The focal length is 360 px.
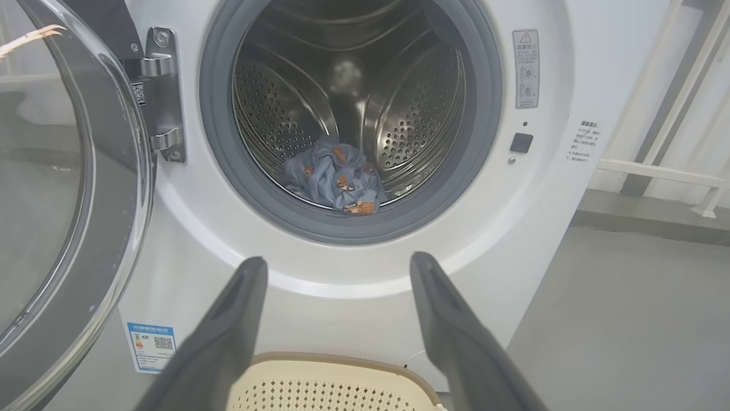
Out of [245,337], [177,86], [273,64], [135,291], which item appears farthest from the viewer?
[273,64]

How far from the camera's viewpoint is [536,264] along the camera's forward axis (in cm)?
49.4

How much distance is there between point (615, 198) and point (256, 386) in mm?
1654

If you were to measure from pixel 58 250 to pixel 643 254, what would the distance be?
5.260 ft

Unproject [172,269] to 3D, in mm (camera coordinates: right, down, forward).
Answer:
(-253, 84, 458)

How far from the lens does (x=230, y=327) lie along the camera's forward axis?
0.076 metres

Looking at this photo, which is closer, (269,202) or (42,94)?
(42,94)

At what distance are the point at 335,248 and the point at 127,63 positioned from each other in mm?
305

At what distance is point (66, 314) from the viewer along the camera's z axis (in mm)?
257

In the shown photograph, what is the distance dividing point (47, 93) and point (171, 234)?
0.766 ft

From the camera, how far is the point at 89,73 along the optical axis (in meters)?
0.224

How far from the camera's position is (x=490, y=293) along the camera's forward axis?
1.678 ft

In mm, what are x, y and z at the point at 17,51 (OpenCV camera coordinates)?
(-213, -95, 207)

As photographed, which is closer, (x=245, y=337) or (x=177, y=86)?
(x=245, y=337)

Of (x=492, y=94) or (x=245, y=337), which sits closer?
(x=245, y=337)

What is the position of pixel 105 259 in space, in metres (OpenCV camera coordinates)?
(-0.201, 0.042, 0.265)

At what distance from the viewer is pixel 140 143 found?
9.46 inches

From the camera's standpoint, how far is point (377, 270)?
503mm

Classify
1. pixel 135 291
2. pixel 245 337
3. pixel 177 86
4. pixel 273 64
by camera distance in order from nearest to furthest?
pixel 245 337 → pixel 177 86 → pixel 135 291 → pixel 273 64

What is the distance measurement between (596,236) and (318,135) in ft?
3.821

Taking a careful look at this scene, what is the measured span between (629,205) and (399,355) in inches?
56.00

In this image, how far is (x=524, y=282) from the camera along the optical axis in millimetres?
506

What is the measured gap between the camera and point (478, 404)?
0.200ft
